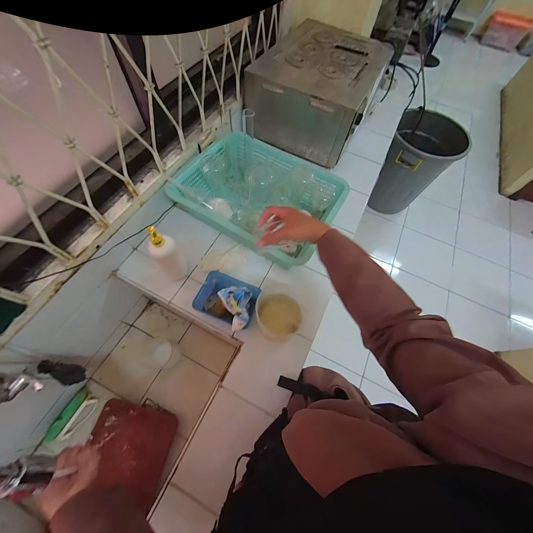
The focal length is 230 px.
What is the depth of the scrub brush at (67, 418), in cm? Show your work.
Edges: (88, 390), (44, 443)
Real span parallel to the image plane ≈ 21.8 cm
Span in pixels = √((88 − 44)² + (443 − 390)²) = 69 px
Distance from the camera = focal length × real span ÷ span in pixels = 230 × 21.8 ÷ 69 = 72.7 cm
